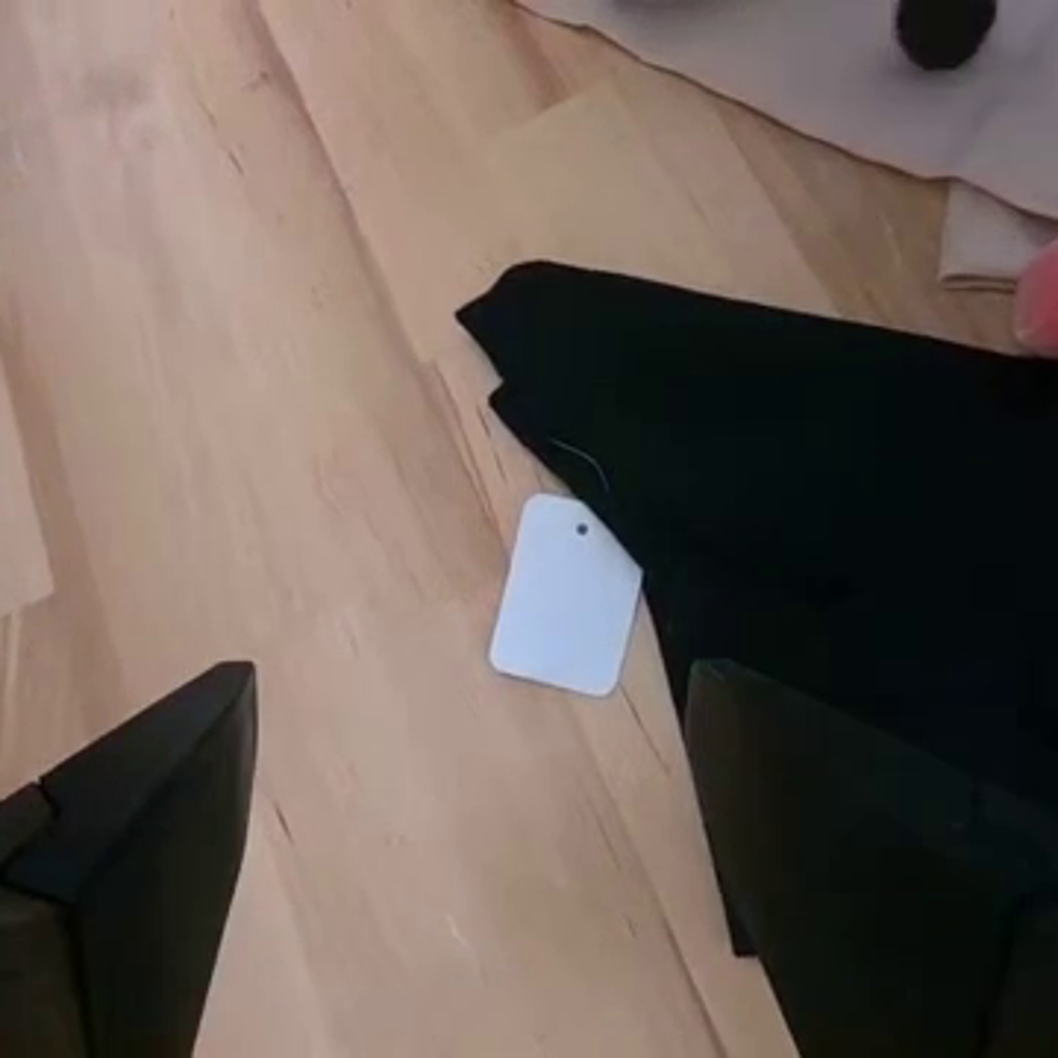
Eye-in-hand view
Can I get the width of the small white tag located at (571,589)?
approx. 3.4 cm

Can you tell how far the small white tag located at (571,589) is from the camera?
approx. 26.4 cm

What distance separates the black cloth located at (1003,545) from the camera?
approx. 23.0 cm

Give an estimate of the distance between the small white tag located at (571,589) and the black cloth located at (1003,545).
approx. 10.6 cm

